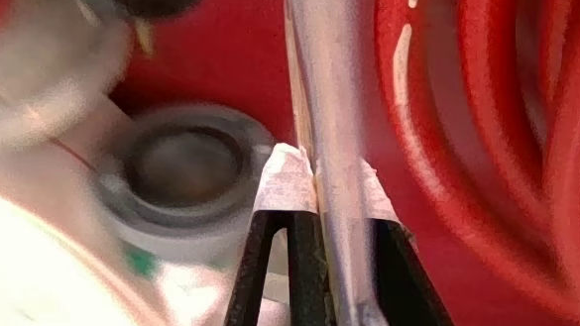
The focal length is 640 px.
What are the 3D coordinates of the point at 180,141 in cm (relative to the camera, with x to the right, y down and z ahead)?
(-6.4, -1.3, 37.9)

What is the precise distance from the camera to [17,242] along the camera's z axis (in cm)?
34.9

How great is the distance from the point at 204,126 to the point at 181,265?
82 mm

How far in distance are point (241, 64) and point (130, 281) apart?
0.455 ft

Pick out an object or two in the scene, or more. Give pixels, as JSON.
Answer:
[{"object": "inspection card", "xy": [325, 35]}]

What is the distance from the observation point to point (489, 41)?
0.249 m

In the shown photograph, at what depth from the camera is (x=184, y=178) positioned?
1.208ft

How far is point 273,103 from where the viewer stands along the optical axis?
37.7 centimetres

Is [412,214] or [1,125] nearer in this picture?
[1,125]

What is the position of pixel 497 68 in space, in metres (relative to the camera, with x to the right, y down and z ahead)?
(0.080, -0.036, 0.255)

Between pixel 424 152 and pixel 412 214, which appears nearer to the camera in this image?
pixel 424 152

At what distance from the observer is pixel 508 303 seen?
0.449m

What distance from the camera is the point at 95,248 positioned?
13.87 inches

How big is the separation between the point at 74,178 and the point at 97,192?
15 millimetres

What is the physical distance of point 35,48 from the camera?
26.2 cm

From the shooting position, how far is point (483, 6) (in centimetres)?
24.0
